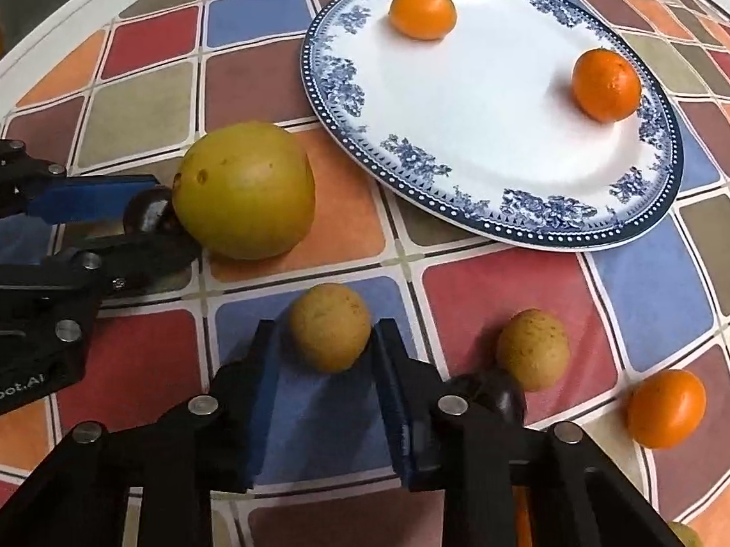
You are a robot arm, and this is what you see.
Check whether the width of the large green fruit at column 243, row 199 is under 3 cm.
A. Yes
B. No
B
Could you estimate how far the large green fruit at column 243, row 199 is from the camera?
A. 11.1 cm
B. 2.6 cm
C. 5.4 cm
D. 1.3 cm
A
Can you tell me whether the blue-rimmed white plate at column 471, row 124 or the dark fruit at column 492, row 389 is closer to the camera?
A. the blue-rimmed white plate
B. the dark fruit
B
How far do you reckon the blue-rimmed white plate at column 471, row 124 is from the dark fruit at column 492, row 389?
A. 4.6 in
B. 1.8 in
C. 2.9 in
A
